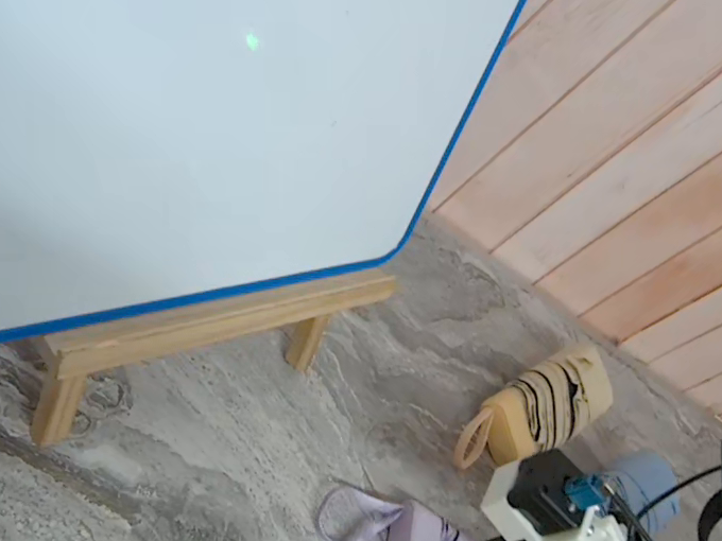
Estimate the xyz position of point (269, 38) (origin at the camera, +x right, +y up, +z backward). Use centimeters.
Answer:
(-3.7, 8.1, -27.6)

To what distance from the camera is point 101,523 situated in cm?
33.7

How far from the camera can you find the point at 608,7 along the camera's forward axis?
0.56m

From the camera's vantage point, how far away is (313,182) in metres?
0.35

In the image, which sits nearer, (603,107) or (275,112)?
(275,112)

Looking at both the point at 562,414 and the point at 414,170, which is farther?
the point at 562,414

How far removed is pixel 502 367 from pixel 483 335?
0.03 metres

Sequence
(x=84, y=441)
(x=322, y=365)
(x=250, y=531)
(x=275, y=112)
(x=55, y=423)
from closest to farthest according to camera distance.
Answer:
(x=275, y=112) → (x=55, y=423) → (x=84, y=441) → (x=250, y=531) → (x=322, y=365)

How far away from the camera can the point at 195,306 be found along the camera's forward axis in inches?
13.15

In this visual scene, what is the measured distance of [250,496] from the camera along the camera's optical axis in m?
0.40

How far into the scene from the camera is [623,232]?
70.2 centimetres

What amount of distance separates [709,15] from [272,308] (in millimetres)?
406

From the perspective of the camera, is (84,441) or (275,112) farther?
(84,441)

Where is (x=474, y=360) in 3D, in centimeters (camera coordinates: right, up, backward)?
(8.9, -7.2, -59.6)

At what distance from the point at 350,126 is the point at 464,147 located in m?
0.32

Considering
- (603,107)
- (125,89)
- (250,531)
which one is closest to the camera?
(125,89)

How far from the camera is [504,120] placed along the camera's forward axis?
62.8cm

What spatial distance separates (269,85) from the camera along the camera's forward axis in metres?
0.29

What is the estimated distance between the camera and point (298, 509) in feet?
1.37

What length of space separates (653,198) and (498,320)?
17.2 centimetres

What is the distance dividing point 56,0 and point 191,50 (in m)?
0.05

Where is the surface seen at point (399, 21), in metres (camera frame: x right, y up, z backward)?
(0.014, 0.099, -0.323)
